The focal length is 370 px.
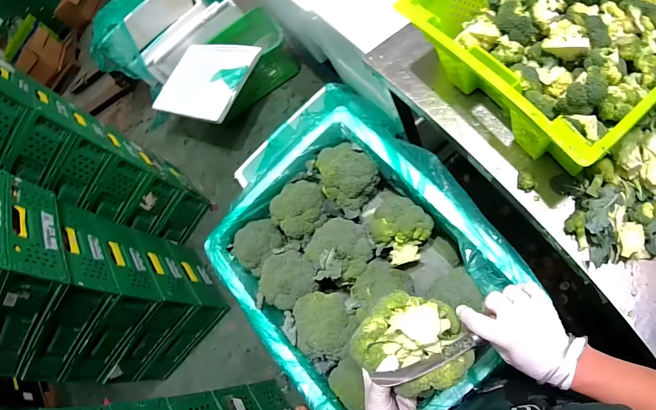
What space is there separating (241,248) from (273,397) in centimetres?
93.3

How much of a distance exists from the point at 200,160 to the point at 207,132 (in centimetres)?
20.2

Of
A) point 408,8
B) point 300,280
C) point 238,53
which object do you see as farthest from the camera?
point 238,53

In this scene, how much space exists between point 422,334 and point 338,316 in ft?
0.988

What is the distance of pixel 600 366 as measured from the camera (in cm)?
27.4

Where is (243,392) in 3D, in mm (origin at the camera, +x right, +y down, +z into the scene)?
(-338, 689, 1236)

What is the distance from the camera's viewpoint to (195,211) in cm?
181.6

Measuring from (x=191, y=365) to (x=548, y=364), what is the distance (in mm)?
1793

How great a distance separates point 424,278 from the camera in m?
0.664

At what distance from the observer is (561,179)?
20.73 inches

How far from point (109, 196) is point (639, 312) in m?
1.729

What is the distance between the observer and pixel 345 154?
28.11 inches

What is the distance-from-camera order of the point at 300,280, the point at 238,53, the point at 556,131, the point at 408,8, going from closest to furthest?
1. the point at 556,131
2. the point at 408,8
3. the point at 300,280
4. the point at 238,53

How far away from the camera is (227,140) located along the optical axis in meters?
2.052

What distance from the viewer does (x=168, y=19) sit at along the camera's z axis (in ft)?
5.649

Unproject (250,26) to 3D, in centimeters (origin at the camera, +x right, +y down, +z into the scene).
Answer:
(-51.2, -110.9, 209.2)

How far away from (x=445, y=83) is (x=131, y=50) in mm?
1845

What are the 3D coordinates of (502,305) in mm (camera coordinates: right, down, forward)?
(173, 101, 332)

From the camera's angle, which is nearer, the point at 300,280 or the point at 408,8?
the point at 408,8

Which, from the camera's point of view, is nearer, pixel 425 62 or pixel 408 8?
pixel 408 8

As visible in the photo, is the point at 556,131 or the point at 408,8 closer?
the point at 556,131

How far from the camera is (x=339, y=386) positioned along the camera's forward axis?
61.7 cm

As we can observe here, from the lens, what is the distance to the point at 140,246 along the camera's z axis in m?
1.436
